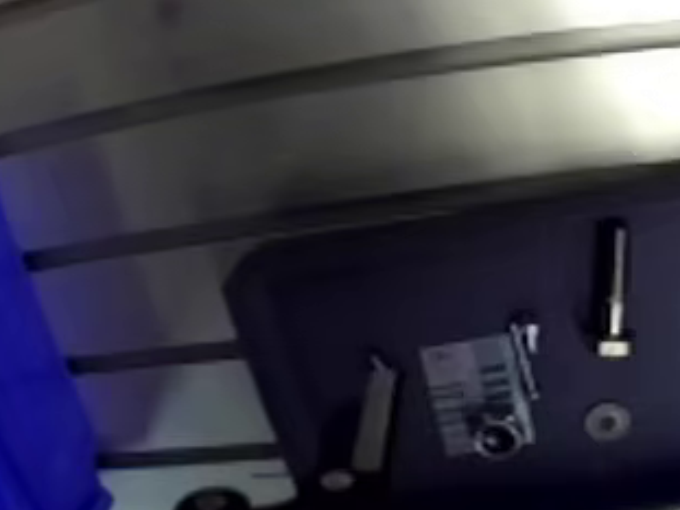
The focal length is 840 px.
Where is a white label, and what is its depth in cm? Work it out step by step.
Pixel: (469, 390)
Endpoints: (432, 403), (520, 385)
Size in the image = sqrt((520 - 432)^2 + (403 - 385)^2) = 90 px
True size ≈ 3.5 cm
Depth = focal length * true size / size in the image = 840 * 3.5 / 90 = 32.7 cm
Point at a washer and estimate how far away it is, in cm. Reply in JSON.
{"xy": [604, 419], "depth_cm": 32.6}
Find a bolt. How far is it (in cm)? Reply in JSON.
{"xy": [611, 290], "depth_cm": 29.1}
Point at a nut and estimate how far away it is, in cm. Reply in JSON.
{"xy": [501, 436], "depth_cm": 32.6}
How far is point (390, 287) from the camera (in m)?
0.306
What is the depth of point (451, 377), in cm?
32.0
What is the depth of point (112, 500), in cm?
34.4
